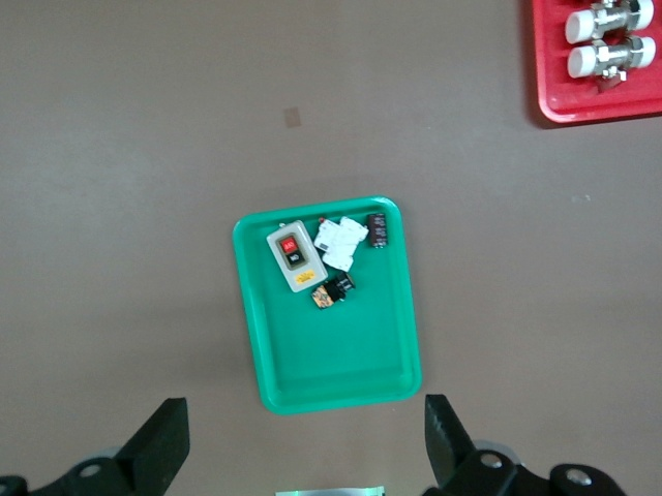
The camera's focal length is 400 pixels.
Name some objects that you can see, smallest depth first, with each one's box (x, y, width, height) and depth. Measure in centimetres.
- metal pipe valve: [565, 0, 89, 44]; 56.2 cm
- metal pipe valve: [568, 35, 88, 46]; 56.7 cm
- red plastic tray: [533, 0, 129, 123]; 61.3 cm
- white circuit breaker: [314, 217, 54, 55]; 61.4 cm
- black capacitor: [367, 213, 21, 35]; 61.7 cm
- green plastic tray: [233, 196, 189, 218]; 66.5 cm

